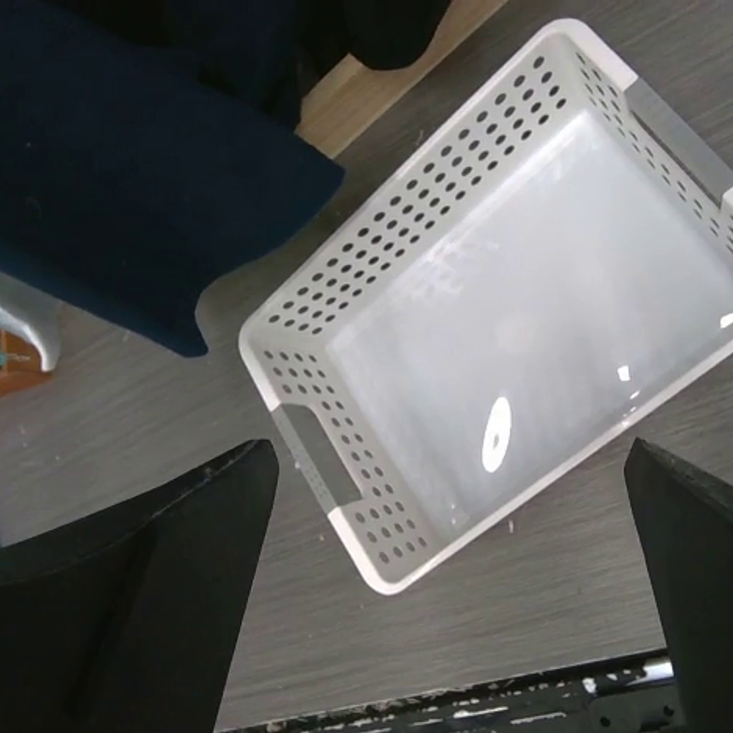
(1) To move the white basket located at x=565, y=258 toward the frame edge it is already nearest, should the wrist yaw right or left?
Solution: Left
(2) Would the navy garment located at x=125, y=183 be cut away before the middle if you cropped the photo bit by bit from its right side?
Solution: No
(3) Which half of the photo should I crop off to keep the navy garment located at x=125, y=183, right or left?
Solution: Right
